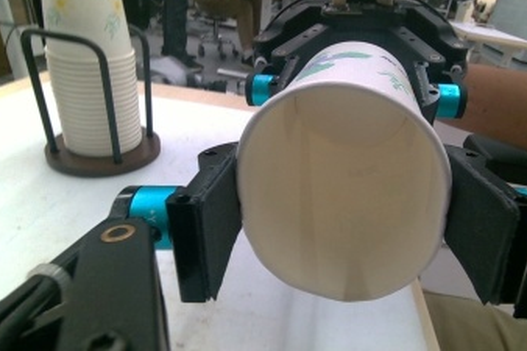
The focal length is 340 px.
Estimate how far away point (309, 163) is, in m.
0.130
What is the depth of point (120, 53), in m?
0.308
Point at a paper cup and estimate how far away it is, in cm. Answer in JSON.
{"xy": [345, 175], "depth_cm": 12.9}
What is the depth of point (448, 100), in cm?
14.3
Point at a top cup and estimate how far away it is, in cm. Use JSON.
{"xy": [83, 5], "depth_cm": 27.6}
